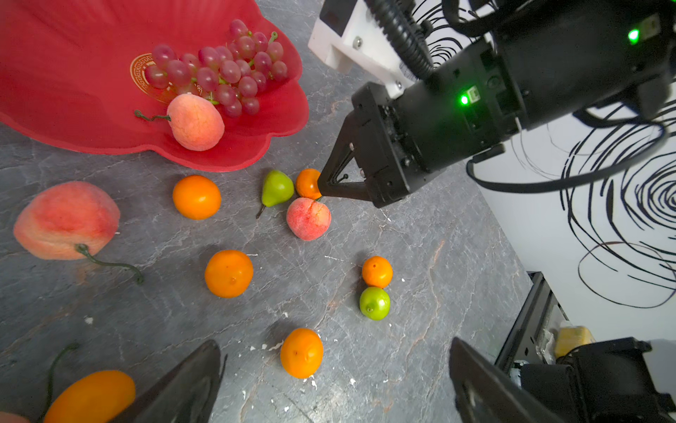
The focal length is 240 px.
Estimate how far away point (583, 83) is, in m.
0.106
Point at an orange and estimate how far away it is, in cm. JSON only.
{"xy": [301, 354], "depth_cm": 17.2}
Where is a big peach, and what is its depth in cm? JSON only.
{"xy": [71, 215], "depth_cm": 12.7}
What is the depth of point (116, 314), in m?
0.150
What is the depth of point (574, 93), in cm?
10.9
